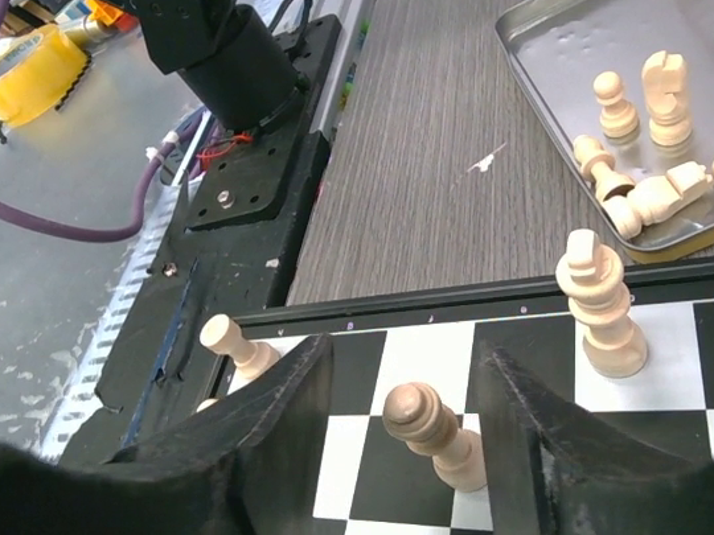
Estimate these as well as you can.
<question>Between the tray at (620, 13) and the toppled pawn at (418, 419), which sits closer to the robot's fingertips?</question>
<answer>the toppled pawn</answer>
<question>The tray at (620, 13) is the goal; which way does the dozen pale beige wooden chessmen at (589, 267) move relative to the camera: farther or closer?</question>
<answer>farther</answer>
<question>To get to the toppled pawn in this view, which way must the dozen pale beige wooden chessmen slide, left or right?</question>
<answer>left</answer>
